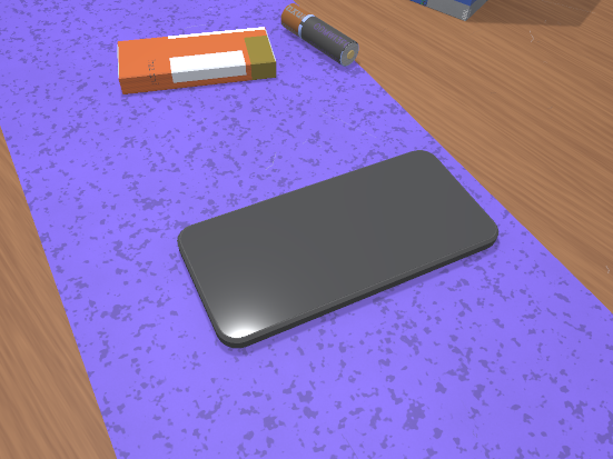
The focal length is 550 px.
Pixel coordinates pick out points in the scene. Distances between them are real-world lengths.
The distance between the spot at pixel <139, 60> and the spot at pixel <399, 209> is 206 mm.
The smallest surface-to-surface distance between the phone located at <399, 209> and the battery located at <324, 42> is 99 mm.
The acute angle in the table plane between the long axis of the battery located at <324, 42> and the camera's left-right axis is 48°.
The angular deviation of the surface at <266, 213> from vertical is 90°.
